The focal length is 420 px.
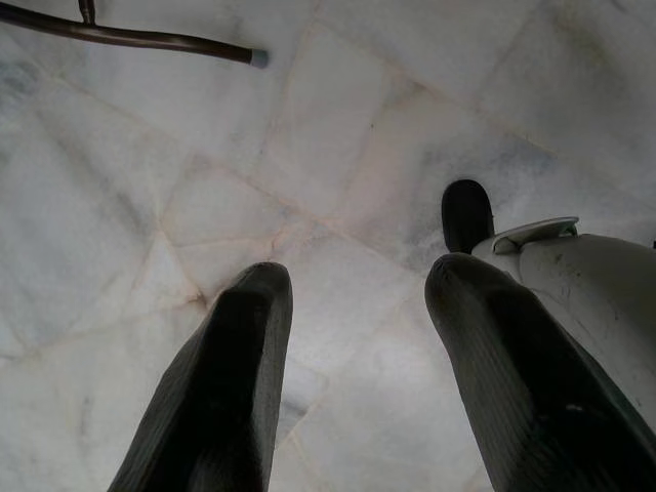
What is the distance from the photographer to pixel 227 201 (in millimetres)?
692

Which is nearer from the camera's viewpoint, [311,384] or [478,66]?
[478,66]

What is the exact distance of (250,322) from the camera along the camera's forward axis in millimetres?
71

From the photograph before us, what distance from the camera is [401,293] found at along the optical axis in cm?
66.6

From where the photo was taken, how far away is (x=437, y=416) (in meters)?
0.685

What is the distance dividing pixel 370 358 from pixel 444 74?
1.519 feet

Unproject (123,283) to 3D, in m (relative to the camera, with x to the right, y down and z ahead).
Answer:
(-0.376, 0.072, 0.747)

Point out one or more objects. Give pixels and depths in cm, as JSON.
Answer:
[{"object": "pale floor tiles", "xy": [154, 185], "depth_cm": 71.1}]

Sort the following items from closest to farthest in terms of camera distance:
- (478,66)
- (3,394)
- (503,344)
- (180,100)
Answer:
(503,344)
(478,66)
(180,100)
(3,394)

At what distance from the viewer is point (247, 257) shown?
0.699m

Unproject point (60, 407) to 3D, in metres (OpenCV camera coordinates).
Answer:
(-0.538, 0.328, 0.818)

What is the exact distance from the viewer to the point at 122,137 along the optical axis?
0.713 metres

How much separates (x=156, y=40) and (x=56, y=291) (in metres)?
0.509

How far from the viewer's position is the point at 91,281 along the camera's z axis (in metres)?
0.759

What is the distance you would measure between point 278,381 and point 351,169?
589mm

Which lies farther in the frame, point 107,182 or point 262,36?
point 107,182

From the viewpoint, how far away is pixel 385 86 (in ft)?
2.072

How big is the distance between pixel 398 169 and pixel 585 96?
288 mm
